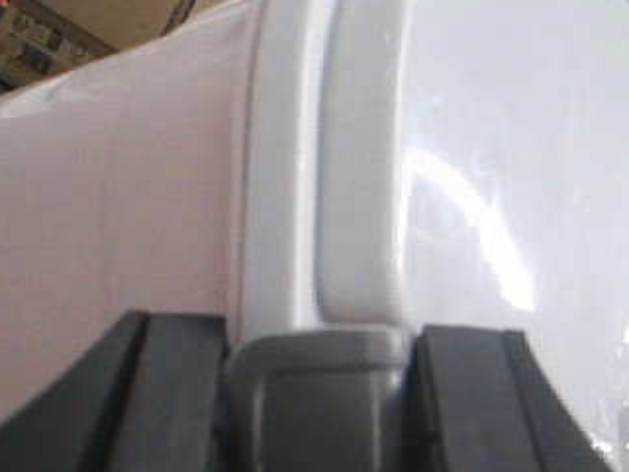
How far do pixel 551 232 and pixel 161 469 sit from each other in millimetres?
93

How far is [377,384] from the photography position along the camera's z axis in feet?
0.326

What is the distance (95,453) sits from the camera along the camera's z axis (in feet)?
0.273

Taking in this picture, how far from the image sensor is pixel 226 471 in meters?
0.096

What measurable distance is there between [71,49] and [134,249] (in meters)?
1.204

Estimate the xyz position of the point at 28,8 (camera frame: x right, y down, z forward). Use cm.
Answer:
(-38.7, -30.8, 129.1)

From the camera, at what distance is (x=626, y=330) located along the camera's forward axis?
0.173 metres

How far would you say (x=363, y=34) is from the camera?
127 millimetres

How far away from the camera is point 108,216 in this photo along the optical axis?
0.137m

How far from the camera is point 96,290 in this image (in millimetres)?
136

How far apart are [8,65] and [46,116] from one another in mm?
1228

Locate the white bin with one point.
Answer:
(481, 147)

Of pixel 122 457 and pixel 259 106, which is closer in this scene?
pixel 122 457

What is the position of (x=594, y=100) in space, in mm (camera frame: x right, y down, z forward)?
(52, -25, 179)

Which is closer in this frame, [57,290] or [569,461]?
[569,461]

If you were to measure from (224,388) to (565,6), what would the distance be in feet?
0.359

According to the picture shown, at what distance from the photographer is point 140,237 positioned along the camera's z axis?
0.430ft

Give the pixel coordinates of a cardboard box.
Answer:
(98, 2)

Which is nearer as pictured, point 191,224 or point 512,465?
point 512,465
